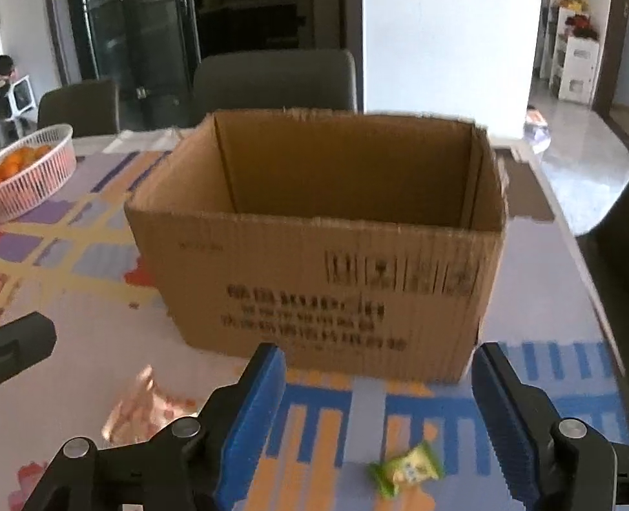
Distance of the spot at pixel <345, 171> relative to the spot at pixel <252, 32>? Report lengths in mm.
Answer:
3329 mm
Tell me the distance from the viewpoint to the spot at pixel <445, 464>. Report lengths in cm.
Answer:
23.2 cm
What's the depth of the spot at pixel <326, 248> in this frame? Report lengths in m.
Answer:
0.207 m
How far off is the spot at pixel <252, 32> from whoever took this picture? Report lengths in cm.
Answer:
304.4 cm
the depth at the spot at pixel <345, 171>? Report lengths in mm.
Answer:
338 mm
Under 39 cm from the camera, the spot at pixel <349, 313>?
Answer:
yes
